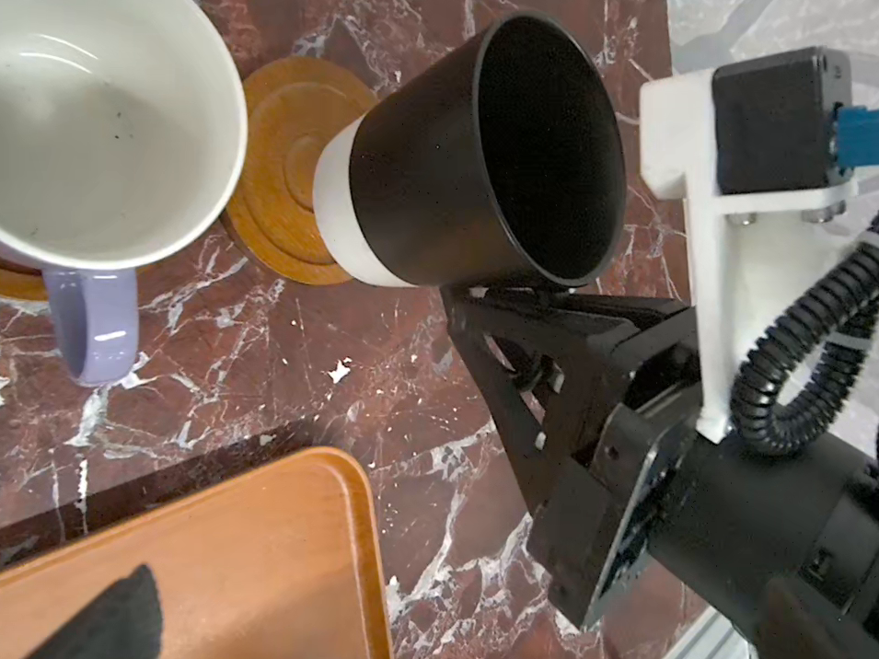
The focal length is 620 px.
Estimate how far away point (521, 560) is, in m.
0.432
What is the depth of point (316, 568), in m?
0.319
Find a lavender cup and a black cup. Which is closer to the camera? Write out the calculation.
Lavender cup: pixel (74, 102), depth ≈ 24.8 cm
Black cup: pixel (474, 160), depth ≈ 19.0 cm
Comparison: 19.0 < 24.8
Closer to the camera: black cup
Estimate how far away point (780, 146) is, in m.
0.149
